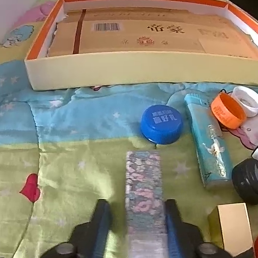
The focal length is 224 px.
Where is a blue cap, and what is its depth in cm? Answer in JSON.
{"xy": [161, 124], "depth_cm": 15.2}
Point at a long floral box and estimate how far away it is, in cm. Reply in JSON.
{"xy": [143, 185], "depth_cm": 12.6}
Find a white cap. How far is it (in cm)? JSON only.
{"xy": [247, 100], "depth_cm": 19.0}
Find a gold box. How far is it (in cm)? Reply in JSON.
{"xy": [232, 230], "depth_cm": 10.3}
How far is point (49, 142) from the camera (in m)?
0.150
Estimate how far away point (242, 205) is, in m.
0.112
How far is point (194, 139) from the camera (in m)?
0.159
